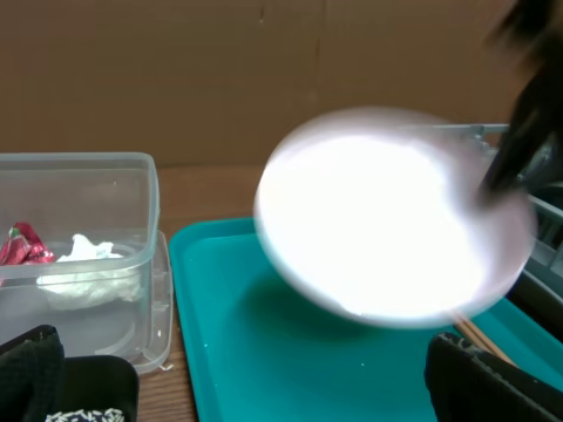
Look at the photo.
How far ahead of the fingertips, along the approach axis, is the tray at [287, 363]? A rough figure will do.
145 millimeters.
How far should the end effector advance along its axis to be level with the white tissue? A rough figure will do.
135 millimeters.
How far is the tray at [287, 363] displaced vertically from the end effector's aim, in the end effector frame? A rough figure will do.
Down by 166 millimeters.
If I wanted my jaws lined up with the white tissue, how far would I slide sideways? A rough figure will do.
Left by 112 millimeters.
is the tray at [287, 363] on the gripper's right side
Yes.
